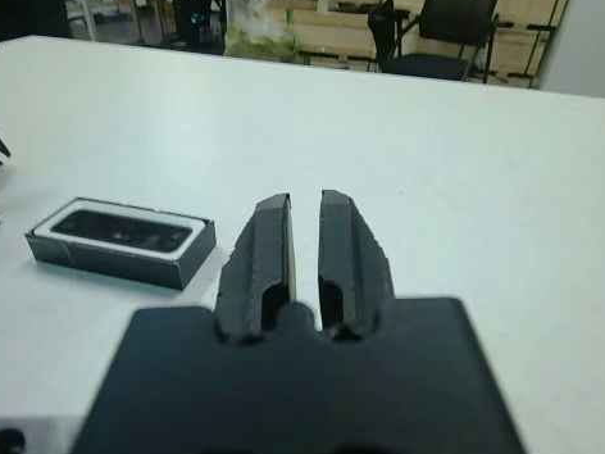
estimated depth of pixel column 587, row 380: 0.193m
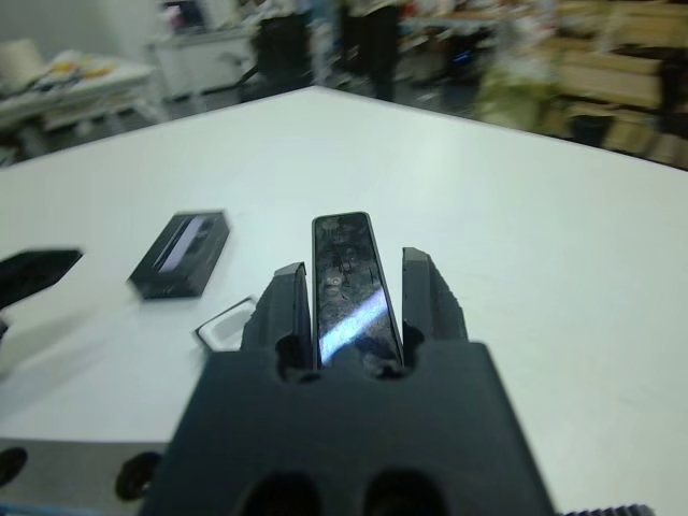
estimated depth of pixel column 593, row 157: 0.451m
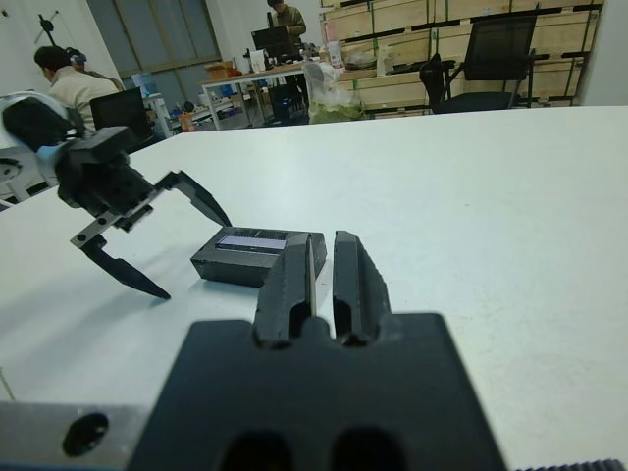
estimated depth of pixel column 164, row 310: 0.252m
